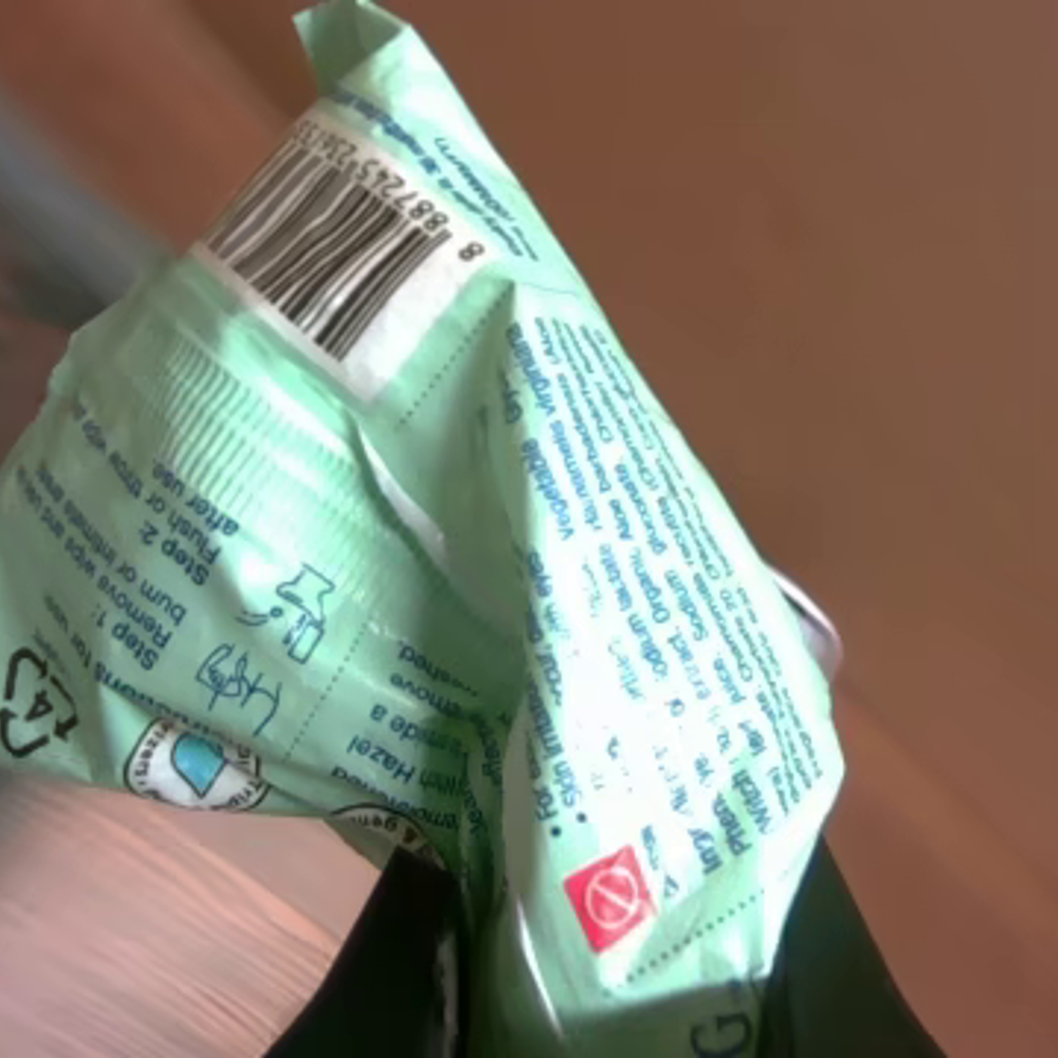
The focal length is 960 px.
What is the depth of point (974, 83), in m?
0.433
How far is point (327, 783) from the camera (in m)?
0.082
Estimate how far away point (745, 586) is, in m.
0.080
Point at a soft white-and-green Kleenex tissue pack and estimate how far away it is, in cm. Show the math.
Location: (348, 583)
Edge pixels: (86, 330), (775, 944)
Apparent size = sqrt((775 - 86)**2 + (944 - 330)**2) = 923 px
Real size ~ 7.7 cm
Depth = focal length * real size / apparent size = 960 * 7.7 / 923 = 8.0 cm
